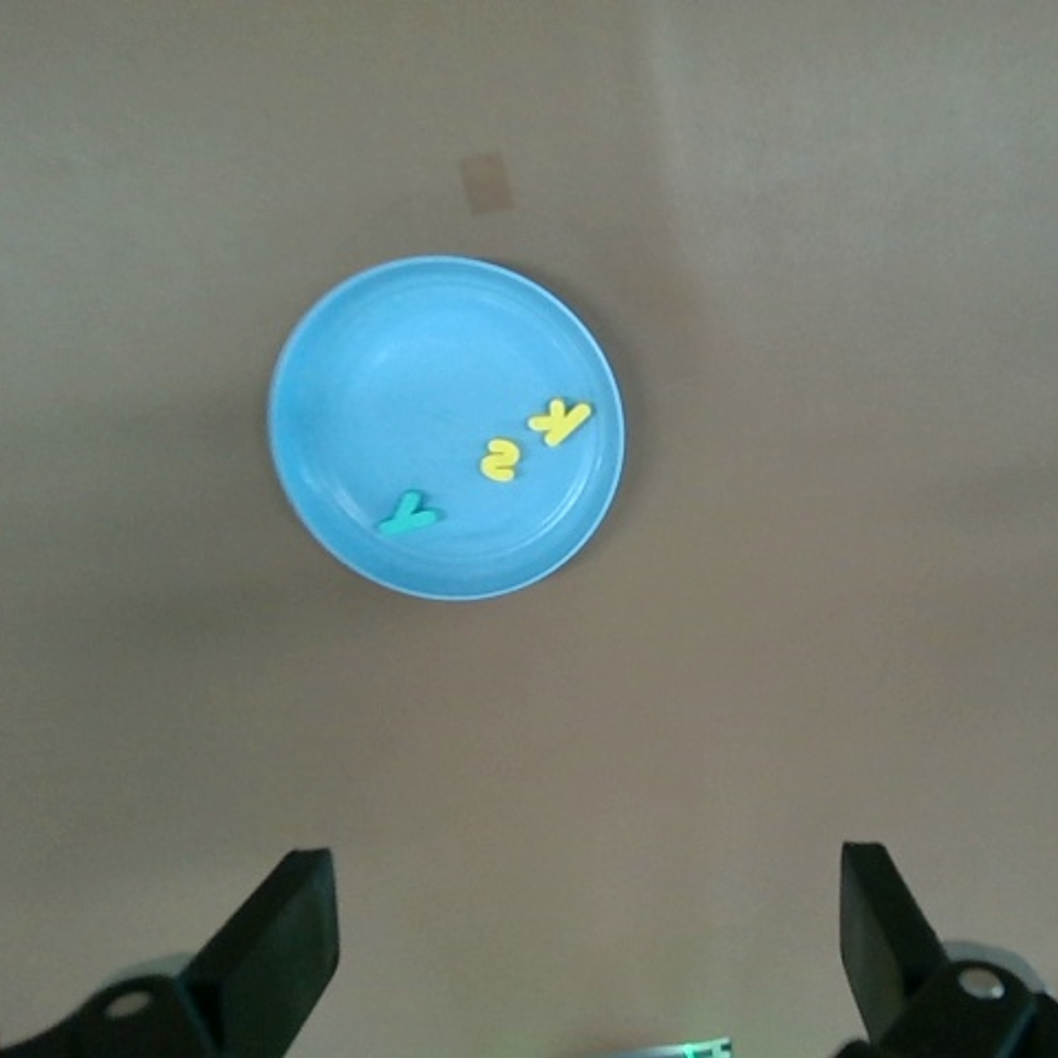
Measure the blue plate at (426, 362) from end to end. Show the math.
Physical span ≈ 19.8 cm
Endpoints: (270, 427), (622, 427)
Span in pixels = 622 - 270 = 352 px
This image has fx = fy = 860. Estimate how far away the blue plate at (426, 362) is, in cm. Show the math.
Distance from the camera = focal length * physical span / span in pixels = 860 * 19.8 / 352 = 48.4 cm
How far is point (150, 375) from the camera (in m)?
0.486
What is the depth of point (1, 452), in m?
0.493
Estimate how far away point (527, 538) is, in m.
0.524
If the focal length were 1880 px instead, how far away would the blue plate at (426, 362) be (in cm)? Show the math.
Distance from the camera = focal length * physical span / span in pixels = 1880 * 19.8 / 352 = 105.8 cm
